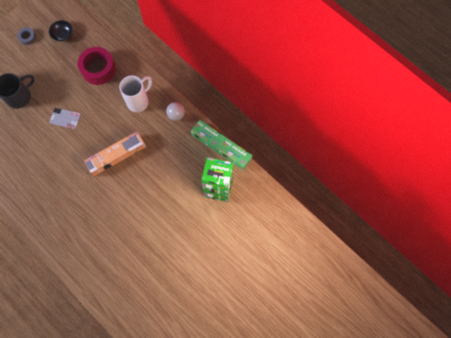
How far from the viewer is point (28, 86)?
1625 mm

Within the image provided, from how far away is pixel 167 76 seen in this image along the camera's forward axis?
7.737 feet

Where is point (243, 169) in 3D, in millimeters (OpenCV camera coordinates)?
(54, 1, 1549)

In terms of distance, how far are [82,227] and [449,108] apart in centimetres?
104.0

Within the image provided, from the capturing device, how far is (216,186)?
54.49 inches

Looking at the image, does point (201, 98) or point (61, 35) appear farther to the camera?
point (201, 98)

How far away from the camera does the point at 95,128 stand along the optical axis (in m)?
1.61

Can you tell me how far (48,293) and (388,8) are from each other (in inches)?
78.27

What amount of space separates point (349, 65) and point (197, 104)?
1049 millimetres

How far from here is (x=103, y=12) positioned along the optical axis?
245.8cm

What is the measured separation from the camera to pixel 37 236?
1.51 metres

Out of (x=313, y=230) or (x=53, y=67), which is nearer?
(x=313, y=230)

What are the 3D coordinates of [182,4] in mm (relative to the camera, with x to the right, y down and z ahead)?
(-161, -612, 1919)

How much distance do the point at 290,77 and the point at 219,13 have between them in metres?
0.33

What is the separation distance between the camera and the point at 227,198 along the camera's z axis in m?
1.49

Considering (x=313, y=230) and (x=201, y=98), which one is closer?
(x=313, y=230)

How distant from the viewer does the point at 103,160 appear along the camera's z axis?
1.54 metres
